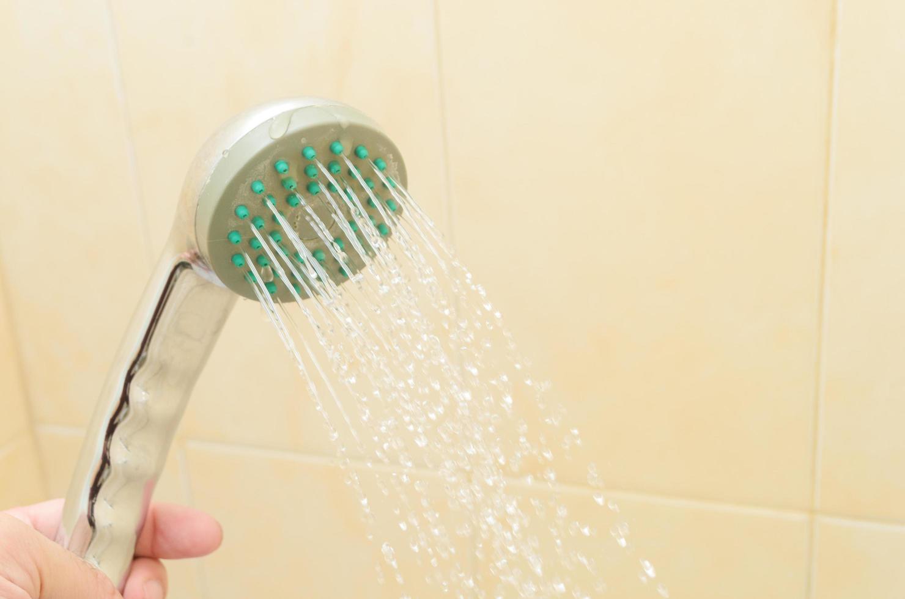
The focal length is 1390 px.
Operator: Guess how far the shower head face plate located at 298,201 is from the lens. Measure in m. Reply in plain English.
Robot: The camera sees the shower head face plate located at 298,201 at a depth of 0.450m.
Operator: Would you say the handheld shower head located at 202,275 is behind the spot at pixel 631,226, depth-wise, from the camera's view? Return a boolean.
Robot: false
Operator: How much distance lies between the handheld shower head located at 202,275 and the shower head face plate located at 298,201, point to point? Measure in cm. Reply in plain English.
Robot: The distance from the handheld shower head located at 202,275 to the shower head face plate located at 298,201 is 4.3cm.
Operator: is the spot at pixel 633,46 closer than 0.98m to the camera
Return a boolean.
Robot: true
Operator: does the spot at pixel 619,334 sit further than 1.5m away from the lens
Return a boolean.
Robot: false
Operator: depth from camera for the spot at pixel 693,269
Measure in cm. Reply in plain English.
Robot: From the lens, the spot at pixel 693,269 is about 59.9cm away.
